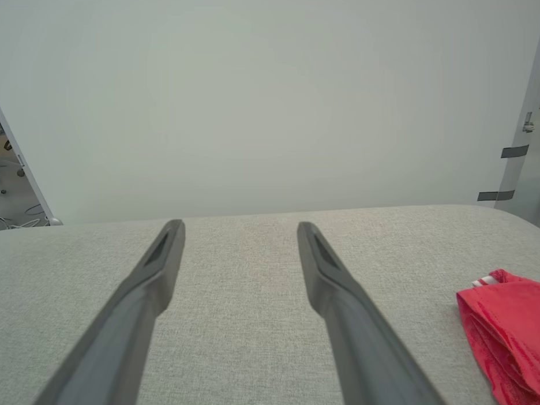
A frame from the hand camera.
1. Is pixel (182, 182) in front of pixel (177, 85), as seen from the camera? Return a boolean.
False
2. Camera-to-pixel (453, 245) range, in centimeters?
37.5
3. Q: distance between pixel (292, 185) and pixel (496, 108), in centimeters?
40.1
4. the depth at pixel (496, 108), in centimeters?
56.0
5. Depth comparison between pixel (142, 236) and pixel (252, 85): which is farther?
pixel (252, 85)
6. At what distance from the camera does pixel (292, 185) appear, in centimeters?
67.6
